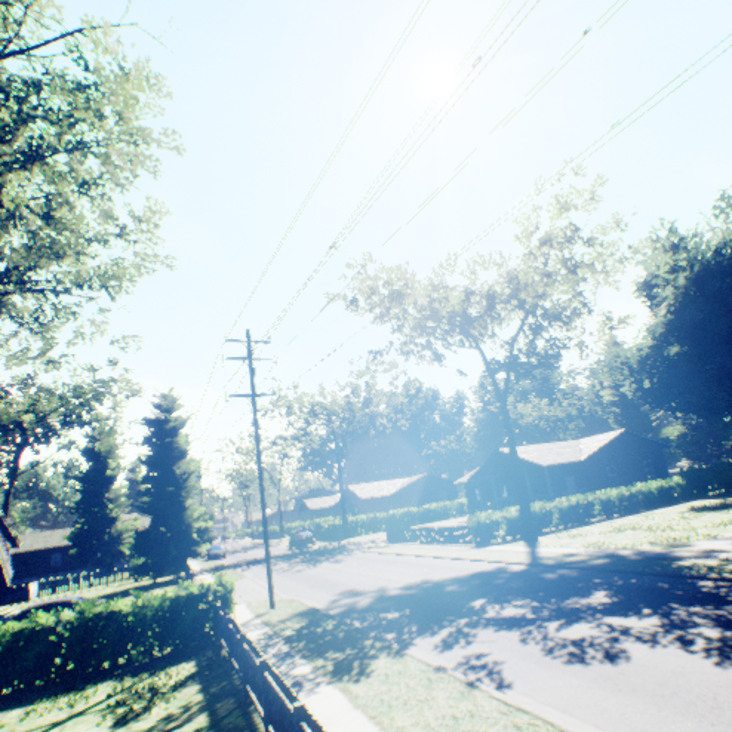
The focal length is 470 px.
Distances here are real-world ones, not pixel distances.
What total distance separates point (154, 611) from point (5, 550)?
13.7 meters

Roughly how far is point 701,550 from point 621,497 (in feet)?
60.9

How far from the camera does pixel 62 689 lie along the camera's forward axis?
12872mm

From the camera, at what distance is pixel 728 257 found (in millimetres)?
40032

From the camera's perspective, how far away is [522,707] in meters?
7.02

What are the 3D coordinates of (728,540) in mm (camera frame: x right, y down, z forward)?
(14418, 6943, 17522)

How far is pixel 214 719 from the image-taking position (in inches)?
355

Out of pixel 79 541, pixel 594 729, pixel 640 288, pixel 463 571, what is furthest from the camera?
pixel 79 541

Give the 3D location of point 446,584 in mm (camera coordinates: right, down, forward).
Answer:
(3262, 8726, 18206)

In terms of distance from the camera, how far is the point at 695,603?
1072 cm

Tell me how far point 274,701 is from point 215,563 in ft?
149

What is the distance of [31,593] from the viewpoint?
139 inches

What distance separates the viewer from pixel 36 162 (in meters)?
16.7

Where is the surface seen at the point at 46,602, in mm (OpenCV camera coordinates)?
(-13631, 10246, 20873)

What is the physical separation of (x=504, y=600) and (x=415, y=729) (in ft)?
27.0

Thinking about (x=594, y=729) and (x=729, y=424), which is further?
(x=729, y=424)

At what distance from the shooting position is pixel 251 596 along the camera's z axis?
2321cm

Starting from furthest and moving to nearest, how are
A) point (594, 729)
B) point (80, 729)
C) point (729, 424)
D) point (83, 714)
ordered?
point (729, 424), point (83, 714), point (80, 729), point (594, 729)

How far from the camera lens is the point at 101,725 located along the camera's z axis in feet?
32.1

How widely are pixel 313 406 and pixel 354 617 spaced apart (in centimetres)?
4541

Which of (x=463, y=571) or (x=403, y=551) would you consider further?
(x=403, y=551)

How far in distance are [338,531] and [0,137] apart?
45.9 metres
